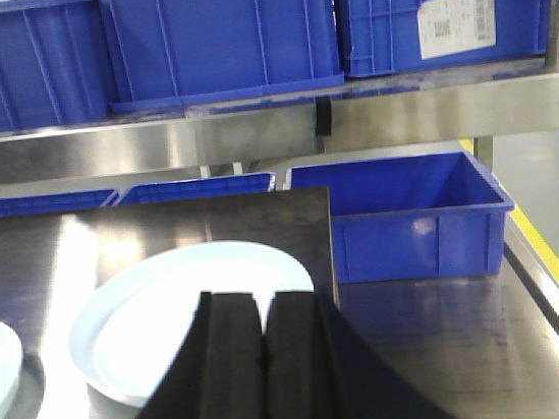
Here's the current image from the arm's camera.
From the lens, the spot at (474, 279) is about 43.1 inches away.
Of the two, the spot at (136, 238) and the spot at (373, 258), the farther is the spot at (373, 258).
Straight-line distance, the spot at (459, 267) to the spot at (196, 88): 26.9 inches.
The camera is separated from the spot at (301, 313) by 4.2 inches.
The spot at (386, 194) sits 52.6 inches from the camera.
